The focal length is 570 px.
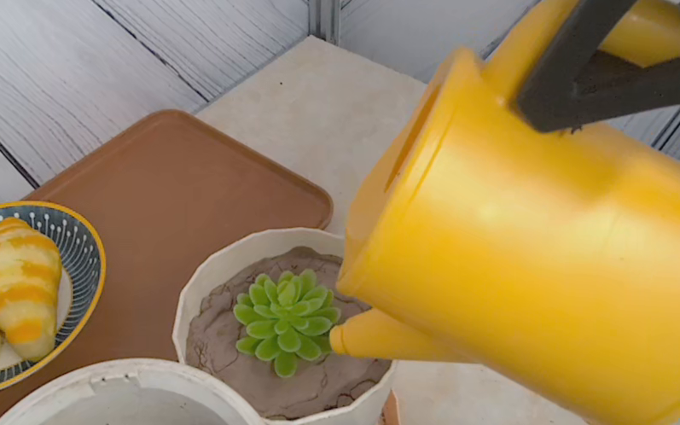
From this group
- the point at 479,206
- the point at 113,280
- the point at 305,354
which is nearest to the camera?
the point at 479,206

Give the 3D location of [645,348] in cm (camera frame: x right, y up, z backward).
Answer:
(9.3, -4.2, -19.8)

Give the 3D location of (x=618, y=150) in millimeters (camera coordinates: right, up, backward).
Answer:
(85, 16, -207)

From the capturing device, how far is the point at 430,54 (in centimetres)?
77.5

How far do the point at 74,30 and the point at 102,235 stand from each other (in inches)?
7.47

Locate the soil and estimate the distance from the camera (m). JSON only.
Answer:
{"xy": [281, 392], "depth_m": 0.308}

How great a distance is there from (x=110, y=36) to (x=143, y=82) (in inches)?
2.45

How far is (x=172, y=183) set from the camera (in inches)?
23.01

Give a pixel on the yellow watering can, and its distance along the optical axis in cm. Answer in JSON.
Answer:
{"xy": [573, 285], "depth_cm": 19.4}

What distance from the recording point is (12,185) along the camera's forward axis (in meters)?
0.532

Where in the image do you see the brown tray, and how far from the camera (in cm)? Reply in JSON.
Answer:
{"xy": [176, 180], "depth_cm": 58.8}

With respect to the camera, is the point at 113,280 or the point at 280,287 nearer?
the point at 280,287

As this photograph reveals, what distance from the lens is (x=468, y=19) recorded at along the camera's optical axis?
73.2cm

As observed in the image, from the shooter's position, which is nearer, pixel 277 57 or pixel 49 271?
pixel 49 271

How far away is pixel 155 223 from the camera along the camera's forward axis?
54.4cm

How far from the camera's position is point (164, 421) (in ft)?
0.928

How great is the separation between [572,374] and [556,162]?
0.066m

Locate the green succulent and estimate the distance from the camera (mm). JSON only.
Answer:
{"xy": [283, 312], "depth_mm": 325}

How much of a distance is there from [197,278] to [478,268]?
0.676 feet

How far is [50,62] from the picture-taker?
535 mm

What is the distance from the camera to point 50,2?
1.716 feet
